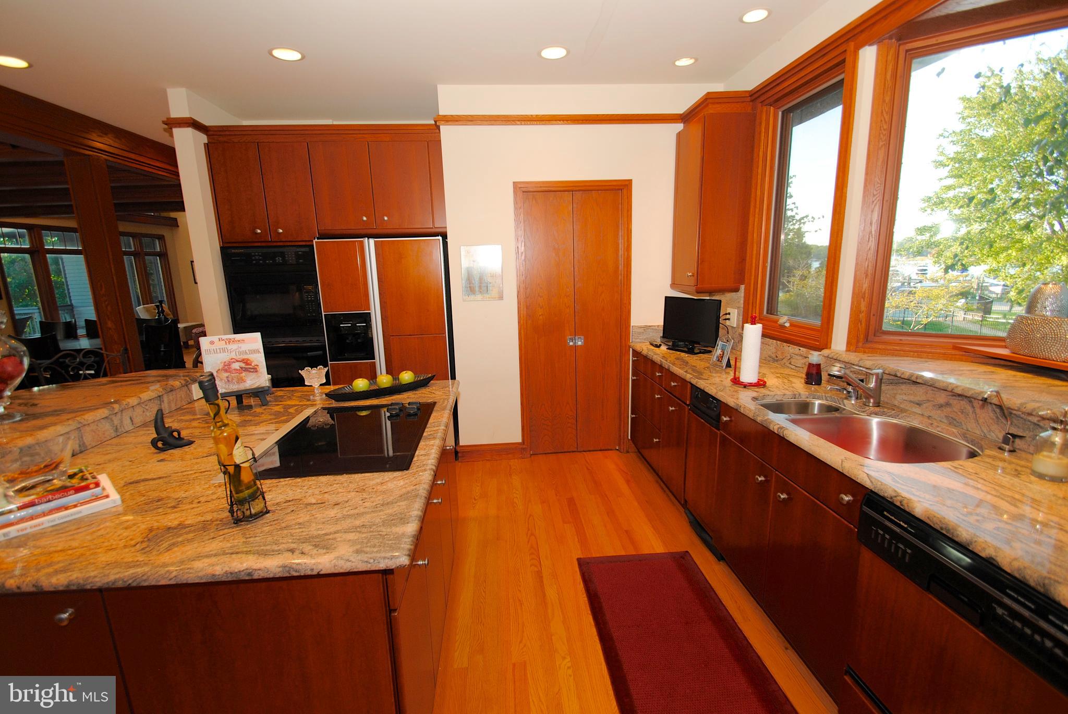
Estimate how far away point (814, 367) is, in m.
2.095
